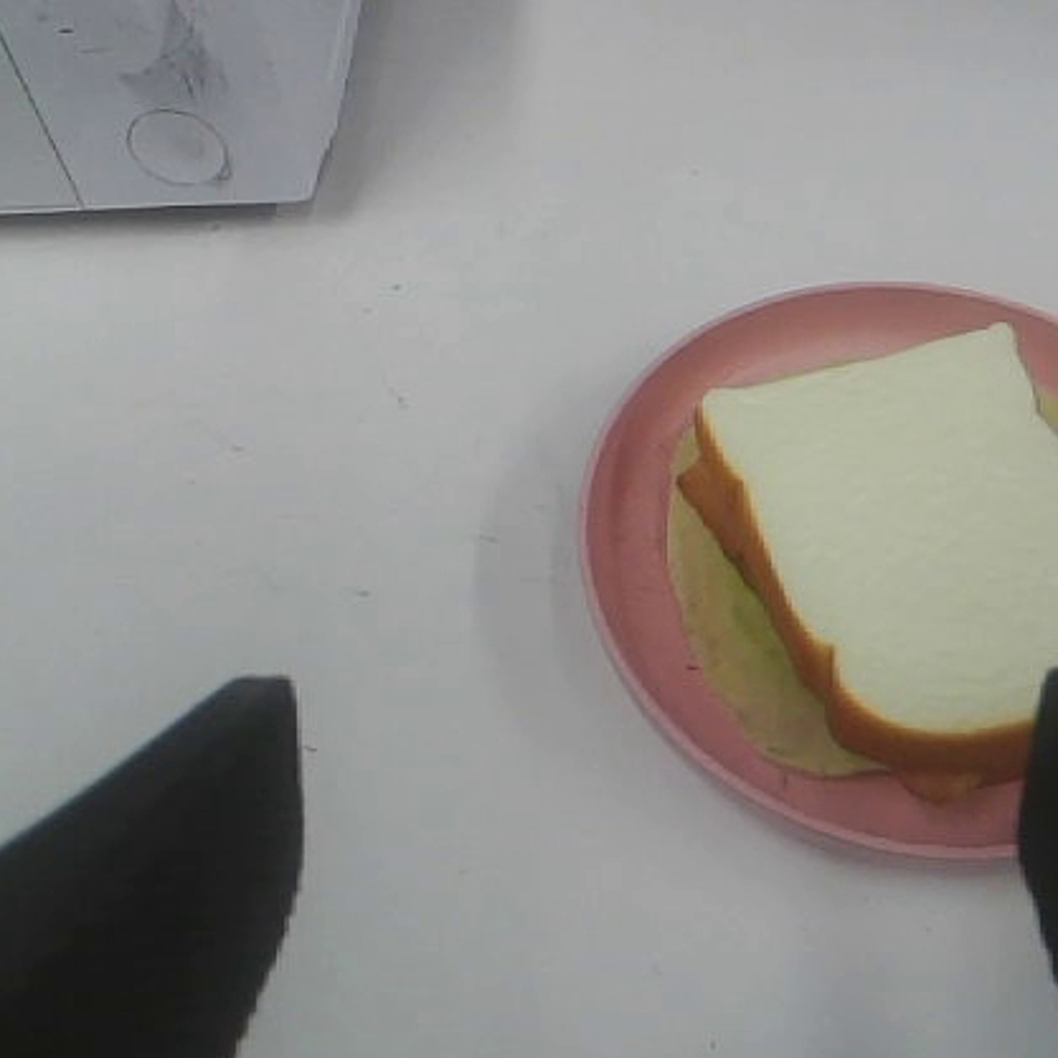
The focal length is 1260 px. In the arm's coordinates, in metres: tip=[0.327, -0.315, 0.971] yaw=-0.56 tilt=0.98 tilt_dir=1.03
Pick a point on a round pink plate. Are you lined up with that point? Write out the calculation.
Round pink plate: pixel (640, 600)
Where the gripper would land, going straight down: below the image
Offset right in the image: about -0.006 m
Offset up in the image: about 0.146 m
Image right, in the arm's axes = (cos(yaw), sin(yaw)) = (cos(-0.56), sin(-0.56)) = (0.847, -0.531)
Image up, in the arm's axes = (-sin(yaw), cos(yaw)) = (0.531, 0.847)
Move = offset right * image right + offset up * image up = -0.006 * (0.847, -0.531) + 0.146 * (0.531, 0.847) = (0.072, 0.127) m
New position = tip + move = (0.327, -0.315) + (0.072, 0.127) = (0.399, -0.188) m
Distance to move = sqrt(0.072^2 + 0.127^2) = 0.146 m
Lined up (within 0.02 m)? 0.146 >= 0.02, so no
